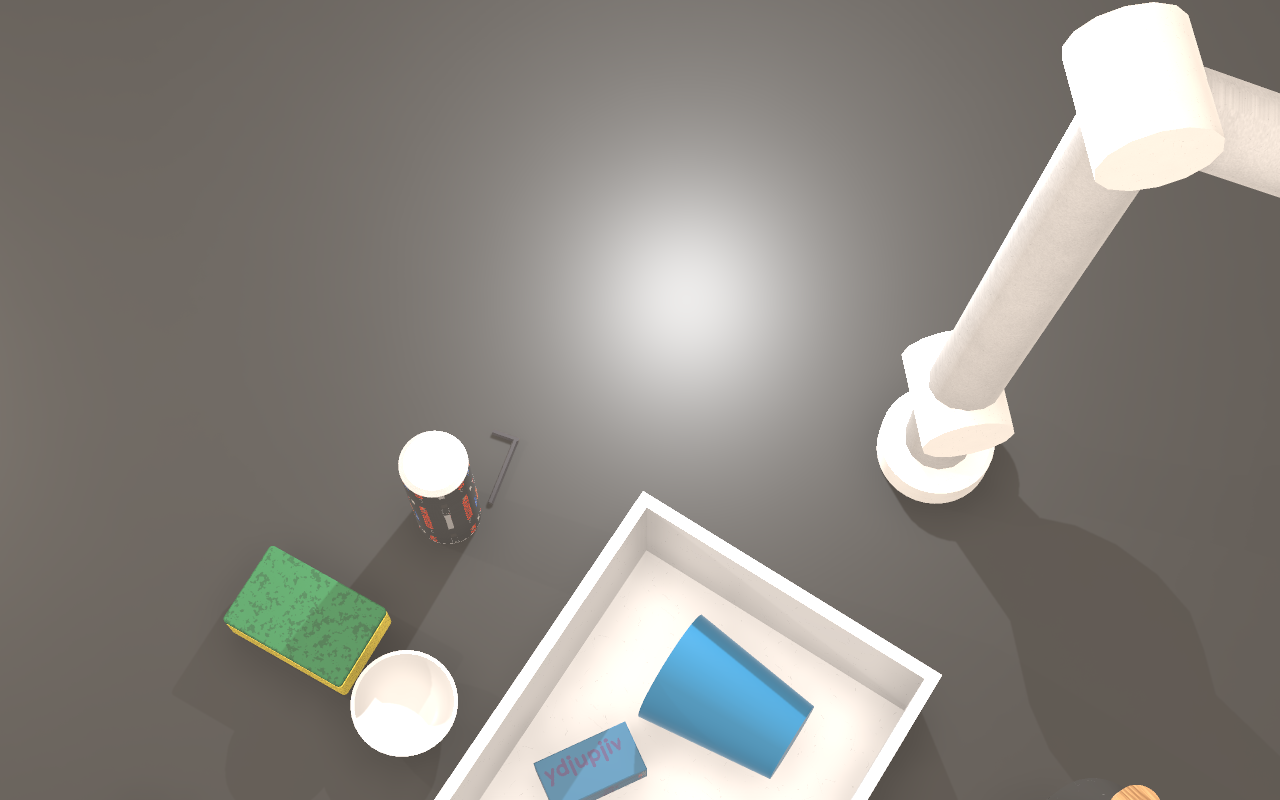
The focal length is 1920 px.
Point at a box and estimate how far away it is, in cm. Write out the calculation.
Pixel: (592, 766)
Edge pixels: (544, 790), (637, 748)
Apparent size = sqrt((637 - 544)**2 + (790 - 748)**2) = 102 px
Real size ~ 7.7 cm
Depth = focal length * real size / apparent size = 1920 * 7.7 / 102 = 144.9 cm
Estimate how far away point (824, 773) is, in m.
1.496
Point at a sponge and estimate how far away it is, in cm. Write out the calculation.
Pixel: (308, 620)
Edge pixels: (246, 584), (370, 655)
Apparent size = sqrt((370 - 246)**2 + (655 - 584)**2) = 143 px
Real size ~ 11.3 cm
Depth = focal length * real size / apparent size = 1920 * 11.3 / 143 = 151.7 cm
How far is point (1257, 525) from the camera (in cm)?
156.9
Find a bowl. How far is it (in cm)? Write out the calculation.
Pixel: (404, 703)
Edge pixels: (365, 741), (442, 664)
Apparent size = sqrt((442 - 365)**2 + (741 - 664)**2) = 109 px
Real size ~ 8.3 cm
Depth = focal length * real size / apparent size = 1920 * 8.3 / 109 = 146.2 cm
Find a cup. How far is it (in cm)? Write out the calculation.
Pixel: (725, 700)
Edge pixels: (665, 662), (794, 740)
Apparent size = sqrt((794 - 665)**2 + (740 - 662)**2) = 151 px
Real size ~ 11.1 cm
Depth = focal length * real size / apparent size = 1920 * 11.1 / 151 = 141.1 cm
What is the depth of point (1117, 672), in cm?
152.6
